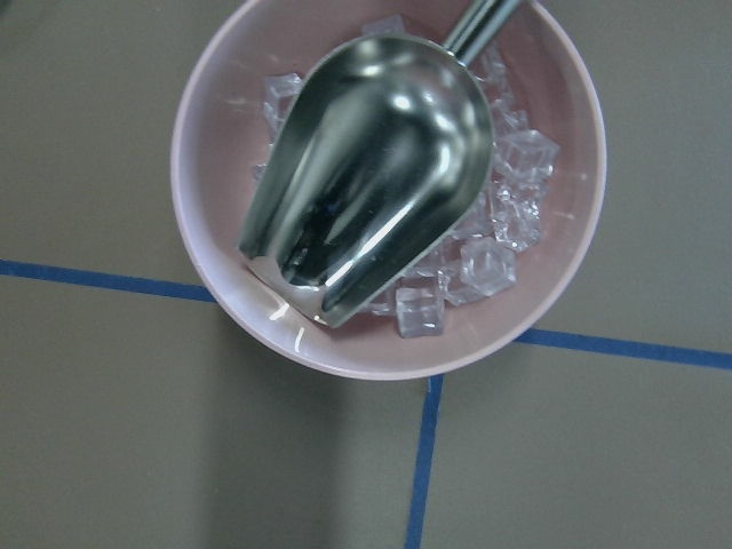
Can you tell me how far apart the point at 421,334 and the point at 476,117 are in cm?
11.8

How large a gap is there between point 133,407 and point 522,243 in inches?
10.57

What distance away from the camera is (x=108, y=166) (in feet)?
1.144

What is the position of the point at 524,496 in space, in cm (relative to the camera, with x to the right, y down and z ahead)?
(10.0, 14.3, 33.7)

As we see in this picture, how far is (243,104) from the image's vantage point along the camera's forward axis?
0.288m

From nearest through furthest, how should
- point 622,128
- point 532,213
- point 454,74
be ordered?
point 454,74
point 532,213
point 622,128

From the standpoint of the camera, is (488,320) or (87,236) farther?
(87,236)

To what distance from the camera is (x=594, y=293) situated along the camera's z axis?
1.091 feet

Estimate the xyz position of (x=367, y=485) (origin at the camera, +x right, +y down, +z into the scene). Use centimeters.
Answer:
(0.0, 13.7, 34.1)

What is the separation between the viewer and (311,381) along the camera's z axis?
1.126 feet

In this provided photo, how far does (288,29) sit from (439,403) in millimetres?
236

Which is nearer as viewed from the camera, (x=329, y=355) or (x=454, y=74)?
(x=454, y=74)

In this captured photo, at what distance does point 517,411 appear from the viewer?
0.336 meters

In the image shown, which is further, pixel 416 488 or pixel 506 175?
pixel 416 488

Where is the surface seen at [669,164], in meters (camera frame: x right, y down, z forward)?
(0.188, -0.068, 0.328)

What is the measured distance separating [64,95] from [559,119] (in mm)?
312

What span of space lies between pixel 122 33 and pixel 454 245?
25.9 cm

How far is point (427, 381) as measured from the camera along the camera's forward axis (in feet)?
1.112

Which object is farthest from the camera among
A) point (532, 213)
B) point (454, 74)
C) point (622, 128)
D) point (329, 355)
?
point (622, 128)

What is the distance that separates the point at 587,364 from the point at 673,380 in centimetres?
5.4

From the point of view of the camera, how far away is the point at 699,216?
0.328 m

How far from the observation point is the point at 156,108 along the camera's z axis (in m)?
0.346

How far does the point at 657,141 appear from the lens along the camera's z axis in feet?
1.078
